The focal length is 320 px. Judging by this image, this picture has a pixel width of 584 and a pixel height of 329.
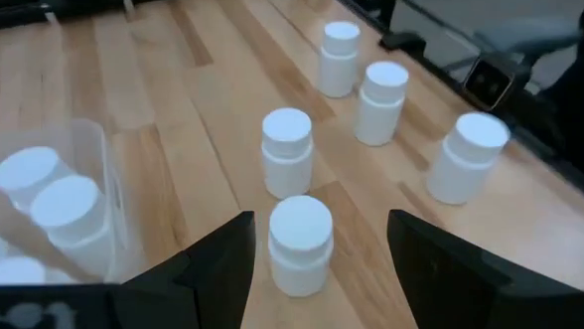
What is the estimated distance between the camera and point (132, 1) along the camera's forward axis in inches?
20.02

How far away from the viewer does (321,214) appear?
18.3cm

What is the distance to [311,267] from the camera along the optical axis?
0.18 meters

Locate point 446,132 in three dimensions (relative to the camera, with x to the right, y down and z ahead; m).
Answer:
(0.157, -0.032, 0.325)

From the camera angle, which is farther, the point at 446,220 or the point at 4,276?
the point at 446,220

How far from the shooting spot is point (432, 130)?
0.33 meters

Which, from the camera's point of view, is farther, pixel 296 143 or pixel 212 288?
pixel 296 143

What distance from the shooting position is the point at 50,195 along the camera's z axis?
0.614 ft

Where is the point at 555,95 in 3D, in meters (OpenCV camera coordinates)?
(0.252, -0.066, 0.301)

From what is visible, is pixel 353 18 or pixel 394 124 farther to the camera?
pixel 353 18

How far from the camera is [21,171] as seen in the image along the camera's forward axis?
0.20m

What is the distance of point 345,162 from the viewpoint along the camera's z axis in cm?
30.0

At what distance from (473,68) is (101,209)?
35.8 centimetres

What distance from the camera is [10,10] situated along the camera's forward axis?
466 mm

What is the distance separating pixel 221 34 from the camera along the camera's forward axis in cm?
45.6

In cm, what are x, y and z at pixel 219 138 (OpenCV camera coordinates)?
(-7.2, -2.6, 32.2)

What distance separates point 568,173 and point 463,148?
146mm

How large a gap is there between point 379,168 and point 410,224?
211 mm

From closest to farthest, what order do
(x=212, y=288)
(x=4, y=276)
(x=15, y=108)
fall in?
1. (x=212, y=288)
2. (x=4, y=276)
3. (x=15, y=108)

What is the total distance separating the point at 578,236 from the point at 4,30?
719 millimetres

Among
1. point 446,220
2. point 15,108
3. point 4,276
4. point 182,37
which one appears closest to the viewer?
point 4,276

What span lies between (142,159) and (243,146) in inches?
3.76

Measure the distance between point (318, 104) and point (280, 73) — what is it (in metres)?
0.07
